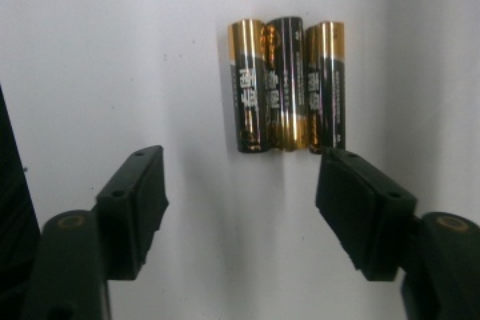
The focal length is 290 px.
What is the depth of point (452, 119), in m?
0.122
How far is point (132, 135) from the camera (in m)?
0.125
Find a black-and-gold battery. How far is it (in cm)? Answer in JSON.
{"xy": [247, 30], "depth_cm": 10.5}
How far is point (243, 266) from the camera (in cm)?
13.7
